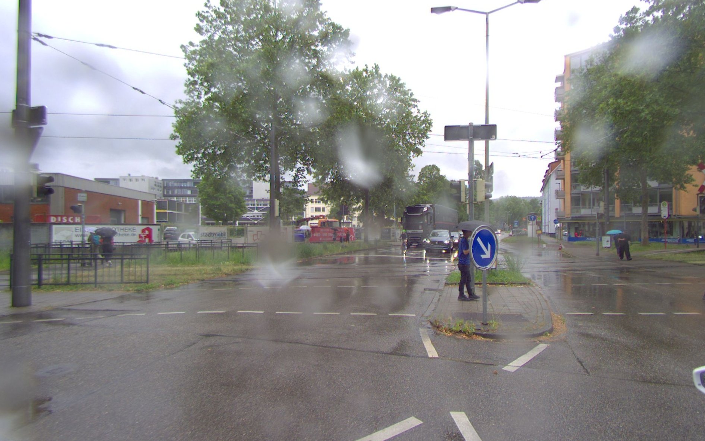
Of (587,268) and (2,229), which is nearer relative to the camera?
(2,229)

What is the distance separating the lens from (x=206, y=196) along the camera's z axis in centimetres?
5321

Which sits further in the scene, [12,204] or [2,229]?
[2,229]

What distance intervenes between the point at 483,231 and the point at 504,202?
21.3 inches

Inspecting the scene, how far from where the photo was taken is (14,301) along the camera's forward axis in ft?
26.3

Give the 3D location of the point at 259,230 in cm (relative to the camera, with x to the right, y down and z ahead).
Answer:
(-794, 84, 3137)

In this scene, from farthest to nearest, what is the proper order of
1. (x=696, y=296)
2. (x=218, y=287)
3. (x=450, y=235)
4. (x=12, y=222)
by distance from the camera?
(x=218, y=287) > (x=696, y=296) > (x=12, y=222) > (x=450, y=235)

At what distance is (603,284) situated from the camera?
80.2ft

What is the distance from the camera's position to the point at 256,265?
16066 mm

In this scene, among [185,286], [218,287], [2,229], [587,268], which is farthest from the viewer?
[587,268]

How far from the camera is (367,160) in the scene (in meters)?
34.2

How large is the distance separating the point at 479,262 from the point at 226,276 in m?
11.4

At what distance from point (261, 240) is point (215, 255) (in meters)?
13.4

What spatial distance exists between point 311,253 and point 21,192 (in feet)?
49.5

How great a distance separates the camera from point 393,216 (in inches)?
1983

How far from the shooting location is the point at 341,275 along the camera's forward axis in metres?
12.8

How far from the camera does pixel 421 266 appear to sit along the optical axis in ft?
19.4

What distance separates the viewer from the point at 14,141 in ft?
26.4

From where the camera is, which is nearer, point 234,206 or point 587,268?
point 587,268

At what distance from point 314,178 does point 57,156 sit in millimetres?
18996

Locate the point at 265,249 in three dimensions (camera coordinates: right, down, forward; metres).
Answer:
(-4.93, 1.60, 20.82)

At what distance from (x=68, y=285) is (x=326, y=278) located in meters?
7.28

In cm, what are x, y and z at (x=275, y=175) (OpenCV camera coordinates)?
(-512, -290, 2463)
